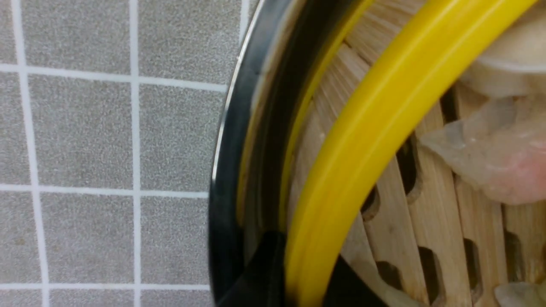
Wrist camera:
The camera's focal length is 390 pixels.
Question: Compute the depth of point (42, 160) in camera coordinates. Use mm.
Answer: ~156 mm

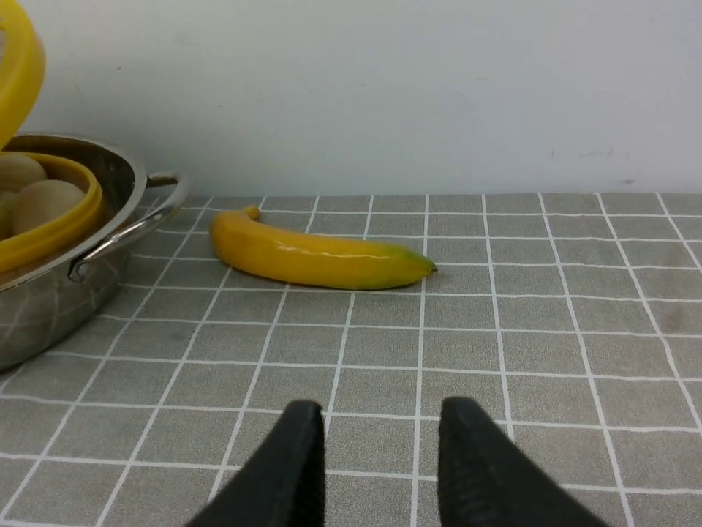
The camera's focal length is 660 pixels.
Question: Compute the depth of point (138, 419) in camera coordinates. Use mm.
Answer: ~361 mm

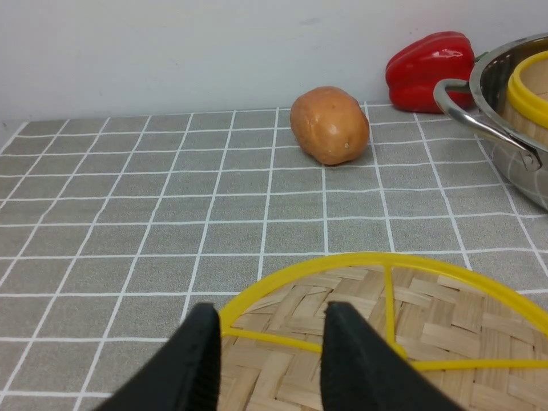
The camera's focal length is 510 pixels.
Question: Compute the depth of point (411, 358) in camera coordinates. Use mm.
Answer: ~265 mm

